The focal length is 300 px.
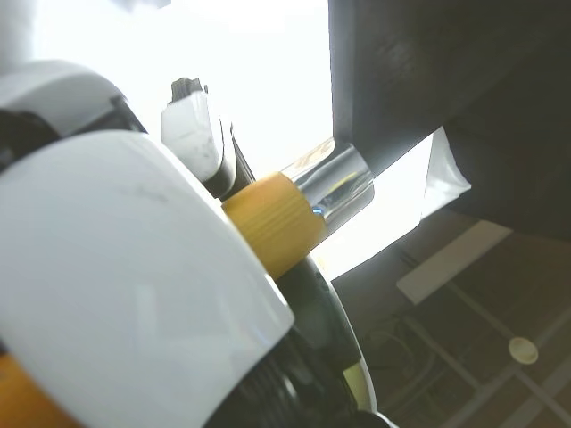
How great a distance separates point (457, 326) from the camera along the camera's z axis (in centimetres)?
218.6

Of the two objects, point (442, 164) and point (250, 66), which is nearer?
point (250, 66)

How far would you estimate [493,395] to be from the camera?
6.279 ft

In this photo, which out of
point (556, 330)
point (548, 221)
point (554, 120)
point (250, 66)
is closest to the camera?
point (250, 66)

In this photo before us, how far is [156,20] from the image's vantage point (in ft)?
0.948

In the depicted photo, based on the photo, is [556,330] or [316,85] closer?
[316,85]

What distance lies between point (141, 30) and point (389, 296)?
2.182 m

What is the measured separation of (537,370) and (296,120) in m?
2.447

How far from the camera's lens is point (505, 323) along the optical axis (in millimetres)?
2124

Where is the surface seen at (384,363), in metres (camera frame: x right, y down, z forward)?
(0.663, 0.931, 2.208)

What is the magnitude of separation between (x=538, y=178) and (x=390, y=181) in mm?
474

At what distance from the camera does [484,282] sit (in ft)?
7.494

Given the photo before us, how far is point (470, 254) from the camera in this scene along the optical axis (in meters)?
2.132

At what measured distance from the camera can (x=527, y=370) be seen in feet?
6.378

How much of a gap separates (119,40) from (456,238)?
7.749ft

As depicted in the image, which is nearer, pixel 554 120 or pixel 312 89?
pixel 312 89

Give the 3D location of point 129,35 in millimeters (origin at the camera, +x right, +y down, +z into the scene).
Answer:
(-167, -205, 286)

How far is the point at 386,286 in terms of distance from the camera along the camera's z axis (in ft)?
7.213

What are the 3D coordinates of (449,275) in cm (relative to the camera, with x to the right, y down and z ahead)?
(108.5, 25.7, 208.6)

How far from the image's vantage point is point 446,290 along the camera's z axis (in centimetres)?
228.1

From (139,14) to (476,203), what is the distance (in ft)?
3.280

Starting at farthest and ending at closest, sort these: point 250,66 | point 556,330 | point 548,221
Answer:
point 556,330 → point 548,221 → point 250,66

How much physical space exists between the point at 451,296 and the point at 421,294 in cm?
37.3
